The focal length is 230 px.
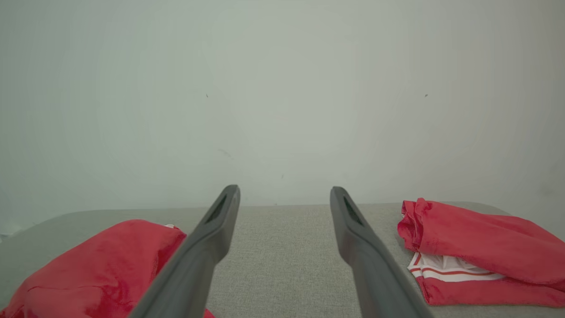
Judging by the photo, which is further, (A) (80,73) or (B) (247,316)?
(A) (80,73)

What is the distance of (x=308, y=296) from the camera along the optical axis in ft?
0.831

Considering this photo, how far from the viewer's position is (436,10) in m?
0.530

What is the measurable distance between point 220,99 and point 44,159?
2.341 ft

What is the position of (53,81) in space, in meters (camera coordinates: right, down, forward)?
(-0.716, -0.243, 0.727)

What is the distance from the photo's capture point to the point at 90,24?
2.185ft

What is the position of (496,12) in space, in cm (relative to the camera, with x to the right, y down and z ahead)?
(47.8, -32.7, 50.6)

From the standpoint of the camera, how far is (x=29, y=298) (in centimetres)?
21.5

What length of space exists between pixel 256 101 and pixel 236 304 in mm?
509

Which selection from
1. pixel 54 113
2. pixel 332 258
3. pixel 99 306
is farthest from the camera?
pixel 54 113

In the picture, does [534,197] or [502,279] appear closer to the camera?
[502,279]

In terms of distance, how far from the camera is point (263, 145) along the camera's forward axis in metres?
0.672

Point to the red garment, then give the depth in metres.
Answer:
[90, 278], 0.250 metres

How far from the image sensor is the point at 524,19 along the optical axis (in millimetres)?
496

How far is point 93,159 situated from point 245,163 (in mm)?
532

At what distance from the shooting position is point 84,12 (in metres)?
0.658

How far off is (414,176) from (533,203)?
0.339 metres

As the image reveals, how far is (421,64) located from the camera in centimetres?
56.0
